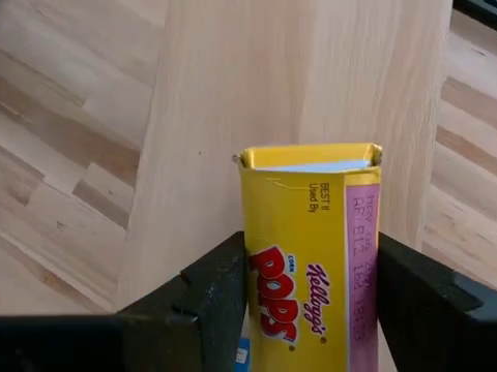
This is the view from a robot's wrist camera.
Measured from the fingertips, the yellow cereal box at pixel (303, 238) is 1 inch away.
